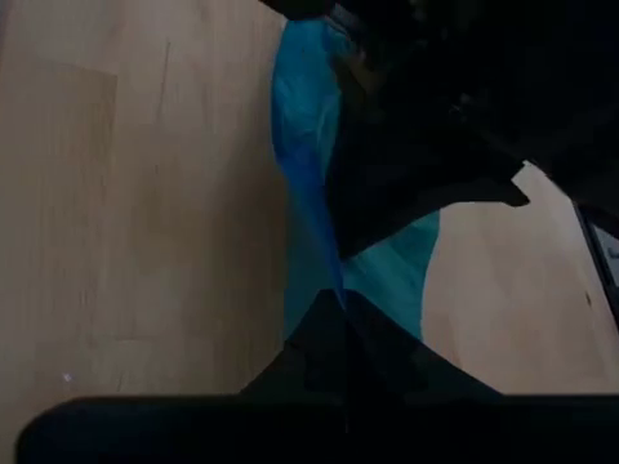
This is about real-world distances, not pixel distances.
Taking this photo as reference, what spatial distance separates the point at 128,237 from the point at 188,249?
24mm

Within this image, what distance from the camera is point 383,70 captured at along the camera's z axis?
0.120 meters

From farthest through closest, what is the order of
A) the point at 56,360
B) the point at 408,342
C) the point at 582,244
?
the point at 582,244
the point at 56,360
the point at 408,342

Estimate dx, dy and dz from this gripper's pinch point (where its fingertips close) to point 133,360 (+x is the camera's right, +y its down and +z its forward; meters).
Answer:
(-0.071, 0.025, 0.036)

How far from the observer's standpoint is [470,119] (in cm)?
10.7

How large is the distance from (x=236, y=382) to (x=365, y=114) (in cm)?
10.8

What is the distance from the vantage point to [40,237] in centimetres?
14.7

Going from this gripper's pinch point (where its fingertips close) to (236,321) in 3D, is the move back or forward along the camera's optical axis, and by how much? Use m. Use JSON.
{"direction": "forward", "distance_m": 0.059}

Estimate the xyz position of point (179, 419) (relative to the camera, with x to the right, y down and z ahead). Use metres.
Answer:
(-0.011, 0.016, 0.035)

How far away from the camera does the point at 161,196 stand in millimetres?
174

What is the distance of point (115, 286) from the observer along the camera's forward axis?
152 millimetres

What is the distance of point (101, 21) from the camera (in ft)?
0.640

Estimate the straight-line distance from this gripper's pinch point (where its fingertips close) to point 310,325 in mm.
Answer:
29

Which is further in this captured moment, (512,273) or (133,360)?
(512,273)

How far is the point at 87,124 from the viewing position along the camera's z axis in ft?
0.564

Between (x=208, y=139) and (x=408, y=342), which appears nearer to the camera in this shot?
(x=408, y=342)

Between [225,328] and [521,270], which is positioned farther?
[521,270]

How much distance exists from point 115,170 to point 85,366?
77 millimetres

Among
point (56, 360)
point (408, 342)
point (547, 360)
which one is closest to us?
point (408, 342)

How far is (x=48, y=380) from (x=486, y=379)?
7.65 inches

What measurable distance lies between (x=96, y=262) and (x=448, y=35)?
13.7 centimetres

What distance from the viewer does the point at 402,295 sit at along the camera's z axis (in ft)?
0.672

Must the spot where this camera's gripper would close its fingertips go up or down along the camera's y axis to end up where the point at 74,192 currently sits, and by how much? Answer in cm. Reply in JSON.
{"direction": "up", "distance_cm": 3.5}

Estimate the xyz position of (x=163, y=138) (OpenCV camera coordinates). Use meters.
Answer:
(-0.065, -0.042, 0.185)

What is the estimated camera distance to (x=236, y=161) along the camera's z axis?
0.652 ft

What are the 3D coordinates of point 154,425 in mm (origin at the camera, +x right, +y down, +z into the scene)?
(-13, 16, 35)

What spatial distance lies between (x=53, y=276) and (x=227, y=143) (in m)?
0.095
